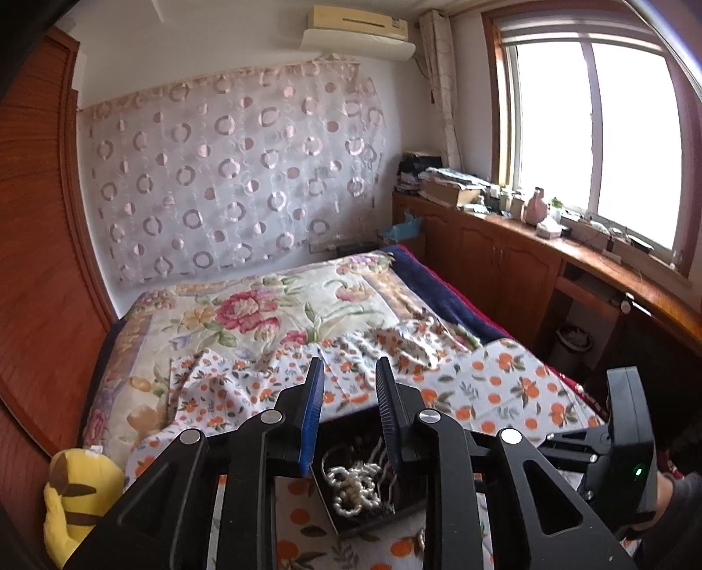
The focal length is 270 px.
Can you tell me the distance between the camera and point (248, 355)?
0.829 m

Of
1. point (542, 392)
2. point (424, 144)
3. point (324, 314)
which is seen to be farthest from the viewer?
point (424, 144)

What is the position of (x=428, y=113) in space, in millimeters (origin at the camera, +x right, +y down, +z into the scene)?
(678, -1605, 1875)

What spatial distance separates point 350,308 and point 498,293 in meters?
0.940

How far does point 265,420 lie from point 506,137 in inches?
83.25

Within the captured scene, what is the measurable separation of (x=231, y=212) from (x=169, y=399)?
1.468 meters

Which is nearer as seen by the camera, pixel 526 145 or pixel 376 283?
pixel 376 283

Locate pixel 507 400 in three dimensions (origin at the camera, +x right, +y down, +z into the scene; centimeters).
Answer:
(23.3, 15.1, 33.1)

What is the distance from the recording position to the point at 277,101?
4.797ft

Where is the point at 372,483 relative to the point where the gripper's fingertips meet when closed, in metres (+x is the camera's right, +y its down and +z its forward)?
(0.022, 0.150, 0.093)

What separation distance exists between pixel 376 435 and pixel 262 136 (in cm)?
190.9

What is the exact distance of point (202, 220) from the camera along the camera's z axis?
5.430ft

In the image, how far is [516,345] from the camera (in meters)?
0.431

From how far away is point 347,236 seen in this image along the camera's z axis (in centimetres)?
213.9

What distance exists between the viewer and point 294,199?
1872mm

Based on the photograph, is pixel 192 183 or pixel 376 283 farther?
pixel 192 183

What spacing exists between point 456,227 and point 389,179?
791 mm

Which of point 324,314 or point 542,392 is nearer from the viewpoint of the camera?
point 542,392

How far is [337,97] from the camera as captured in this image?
5.207 feet

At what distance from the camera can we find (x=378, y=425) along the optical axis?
0.961ft

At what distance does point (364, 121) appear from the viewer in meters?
1.745

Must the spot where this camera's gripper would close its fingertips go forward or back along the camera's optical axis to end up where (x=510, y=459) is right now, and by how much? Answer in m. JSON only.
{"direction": "back", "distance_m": 0.076}

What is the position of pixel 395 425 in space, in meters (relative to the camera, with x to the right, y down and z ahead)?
(0.014, 0.040, 0.079)

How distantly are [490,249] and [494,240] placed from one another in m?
0.065

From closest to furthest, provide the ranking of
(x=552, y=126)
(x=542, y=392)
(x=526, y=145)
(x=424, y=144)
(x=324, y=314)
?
(x=542, y=392) < (x=324, y=314) < (x=552, y=126) < (x=526, y=145) < (x=424, y=144)

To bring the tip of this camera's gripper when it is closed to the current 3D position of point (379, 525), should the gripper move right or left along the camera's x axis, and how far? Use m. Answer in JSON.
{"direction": "right", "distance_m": 0.027}

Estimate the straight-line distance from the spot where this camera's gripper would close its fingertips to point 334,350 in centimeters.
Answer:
71.6
